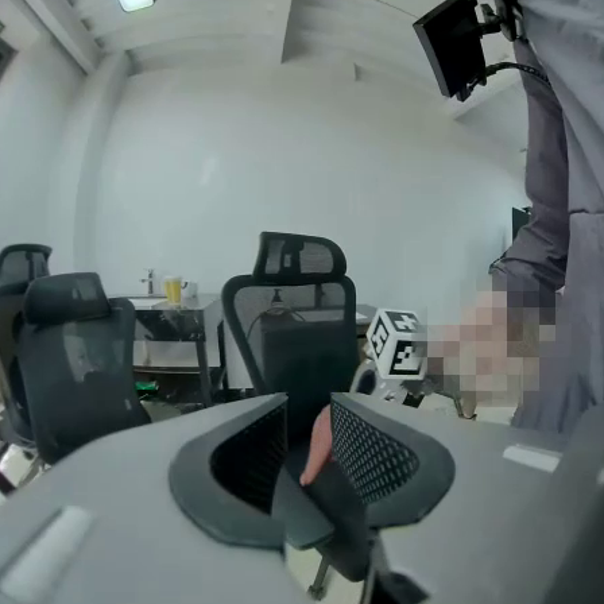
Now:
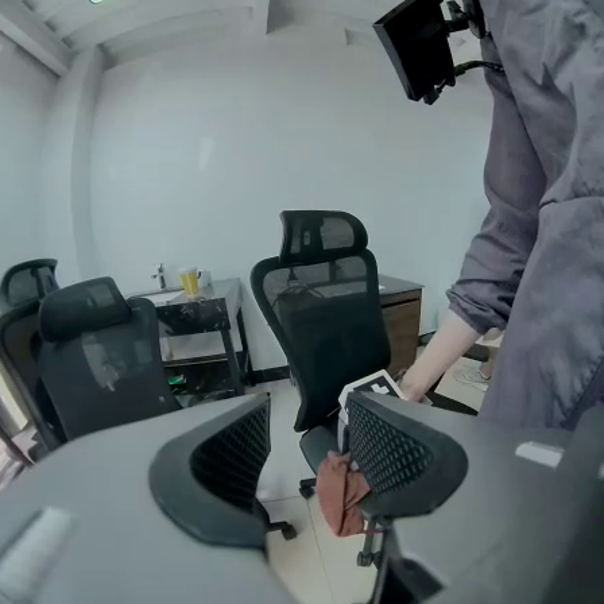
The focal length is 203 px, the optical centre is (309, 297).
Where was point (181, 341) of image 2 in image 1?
[160, 348]
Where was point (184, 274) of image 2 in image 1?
[168, 281]
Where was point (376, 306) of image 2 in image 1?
[352, 336]
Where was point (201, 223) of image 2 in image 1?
[196, 235]
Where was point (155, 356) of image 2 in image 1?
[127, 357]
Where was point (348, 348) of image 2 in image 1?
[316, 375]
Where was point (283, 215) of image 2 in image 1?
[262, 235]
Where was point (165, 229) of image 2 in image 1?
[161, 237]
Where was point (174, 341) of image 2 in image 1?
[153, 347]
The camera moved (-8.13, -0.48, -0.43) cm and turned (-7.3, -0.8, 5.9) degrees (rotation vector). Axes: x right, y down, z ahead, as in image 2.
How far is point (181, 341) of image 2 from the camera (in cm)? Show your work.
Match in image 1: (160, 348)
Lens distortion: too large to triangulate
Depth ~ 126.1 cm
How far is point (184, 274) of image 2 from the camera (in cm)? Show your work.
Match in image 1: (168, 281)
Lens distortion: too large to triangulate
Depth ~ 84.3 cm
